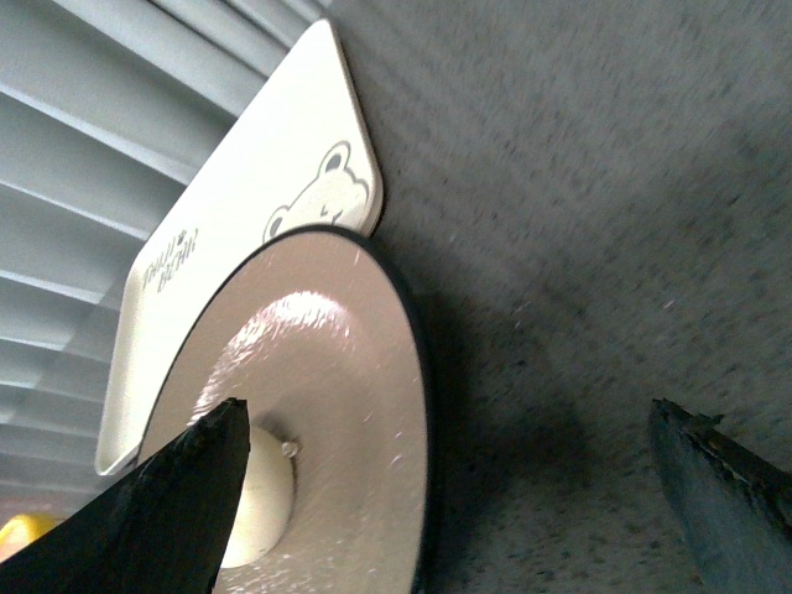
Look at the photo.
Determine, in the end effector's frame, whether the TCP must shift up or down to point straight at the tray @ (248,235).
Down.
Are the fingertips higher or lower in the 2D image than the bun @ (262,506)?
Higher.
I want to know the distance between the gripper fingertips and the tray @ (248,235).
About 12in.
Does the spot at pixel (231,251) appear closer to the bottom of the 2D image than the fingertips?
No.
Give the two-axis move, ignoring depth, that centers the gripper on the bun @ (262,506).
Left 2in; down 4in.
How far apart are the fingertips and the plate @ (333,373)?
About 5in.
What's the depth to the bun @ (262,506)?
About 8in.
